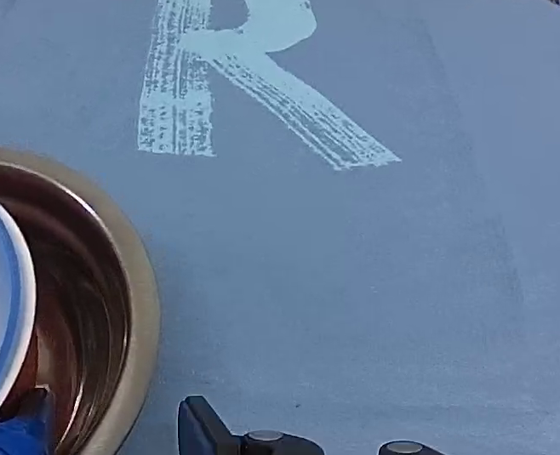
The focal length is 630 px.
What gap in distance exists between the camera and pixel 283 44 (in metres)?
0.335

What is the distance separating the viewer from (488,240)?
0.824 ft

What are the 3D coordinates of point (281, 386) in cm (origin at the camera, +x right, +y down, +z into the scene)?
(0.1, 5.0, 19.8)

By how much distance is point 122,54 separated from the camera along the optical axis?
0.319m

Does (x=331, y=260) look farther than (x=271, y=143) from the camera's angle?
No

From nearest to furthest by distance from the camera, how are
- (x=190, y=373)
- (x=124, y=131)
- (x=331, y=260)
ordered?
(x=190, y=373), (x=331, y=260), (x=124, y=131)

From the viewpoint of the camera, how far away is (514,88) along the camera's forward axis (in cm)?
33.0

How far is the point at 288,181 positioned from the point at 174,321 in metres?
0.082

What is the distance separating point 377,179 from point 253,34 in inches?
4.90

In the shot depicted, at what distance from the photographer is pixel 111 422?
0.418 ft

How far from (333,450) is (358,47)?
22.9cm

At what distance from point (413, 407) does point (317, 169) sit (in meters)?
0.112

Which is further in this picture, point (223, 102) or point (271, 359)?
point (223, 102)

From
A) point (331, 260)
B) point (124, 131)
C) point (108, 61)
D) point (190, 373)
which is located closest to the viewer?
point (190, 373)

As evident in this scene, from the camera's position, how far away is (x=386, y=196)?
0.859ft

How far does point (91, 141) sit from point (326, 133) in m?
0.105

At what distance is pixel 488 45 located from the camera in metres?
0.358

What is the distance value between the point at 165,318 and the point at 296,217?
6.8 cm

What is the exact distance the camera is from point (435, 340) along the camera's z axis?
216mm

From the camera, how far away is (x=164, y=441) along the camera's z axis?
0.182m

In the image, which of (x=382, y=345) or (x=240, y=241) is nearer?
(x=382, y=345)

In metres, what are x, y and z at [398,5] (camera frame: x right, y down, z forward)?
(0.080, -0.138, 0.381)

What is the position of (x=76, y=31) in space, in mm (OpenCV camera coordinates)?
(-111, -113, 335)
